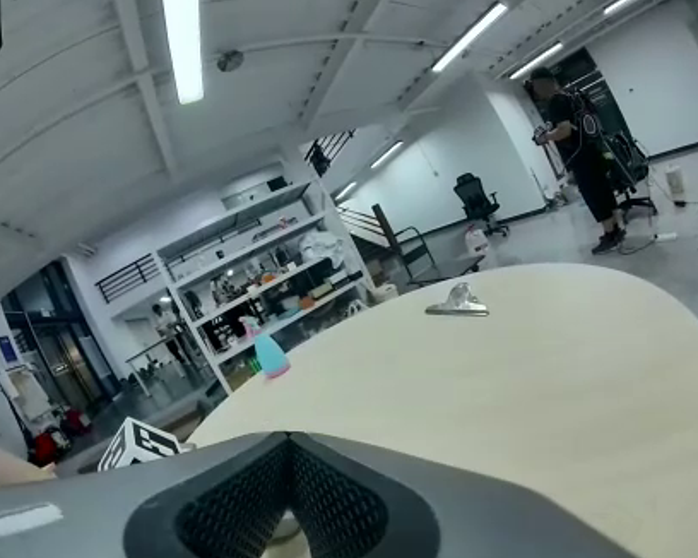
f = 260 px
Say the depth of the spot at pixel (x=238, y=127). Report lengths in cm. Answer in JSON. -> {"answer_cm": 258.7}
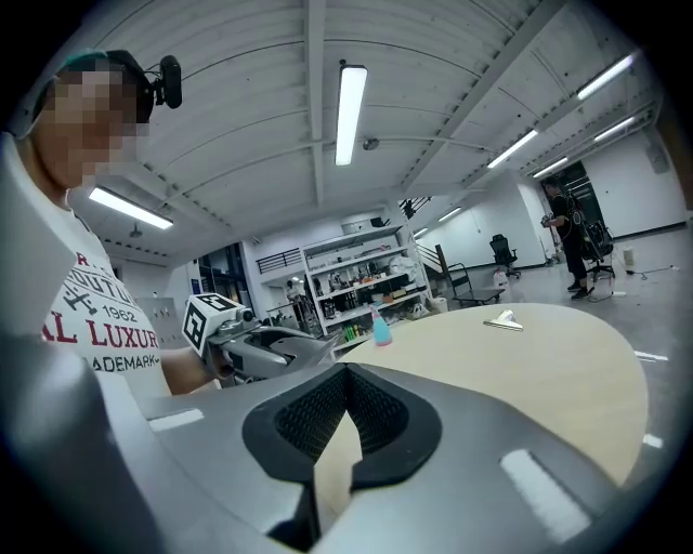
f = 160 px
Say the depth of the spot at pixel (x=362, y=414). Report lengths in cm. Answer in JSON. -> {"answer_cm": 8.3}
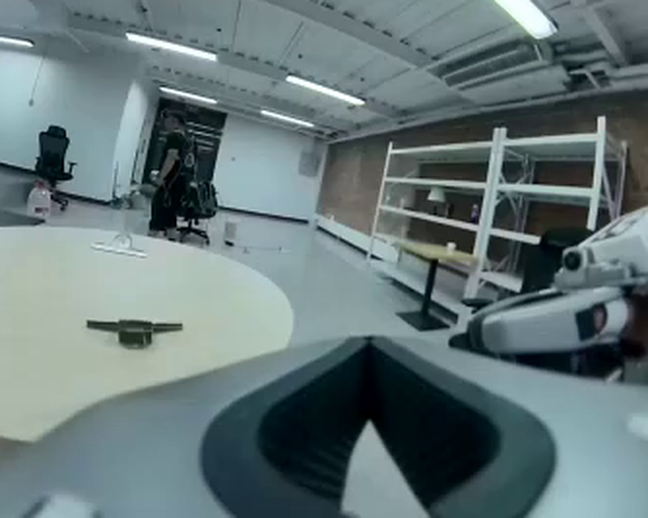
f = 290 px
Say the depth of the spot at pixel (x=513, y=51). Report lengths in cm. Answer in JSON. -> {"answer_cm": 185.7}
